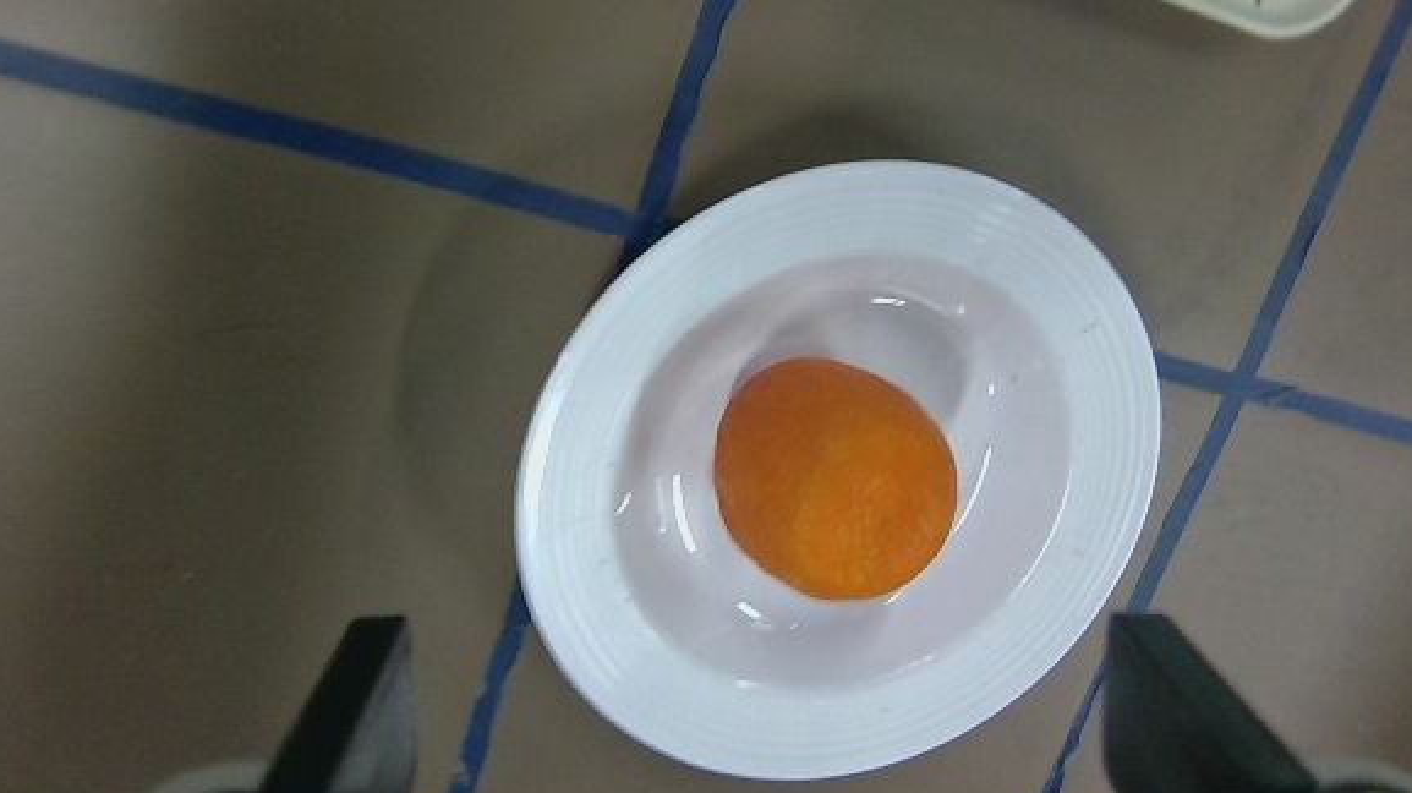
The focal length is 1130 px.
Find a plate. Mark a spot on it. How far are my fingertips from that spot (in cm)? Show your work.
Where the fingertips would meet: at (748, 646), depth ~ 16.0 cm
Plate: at (923, 272), depth ~ 36.8 cm
Forward = object depth - fingertip depth = 36.8 - 16.0 = 20.8 cm
Right of the fingertips ~ 7.3 cm
Down from the fingertips ~ -4.7 cm
Total distance = sqrt(forward**2 + right**2 + down**2) = sqrt(20.8**2 + 7.3**2 + (-4.7)**2) = 22.5 cm
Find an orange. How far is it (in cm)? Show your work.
Pixel: (835, 473)
Edge pixels: (723, 419), (944, 541)
Span in the image = sqrt((944 - 723)**2 + (541 - 419)**2) = 252 px
Physical span ~ 7.6 cm
Depth = focal length * physical span / span in the image = 1130 * 7.6 / 252 = 34.1 cm
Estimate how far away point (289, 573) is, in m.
0.37
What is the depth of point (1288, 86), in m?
0.41
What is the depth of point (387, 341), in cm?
35.6
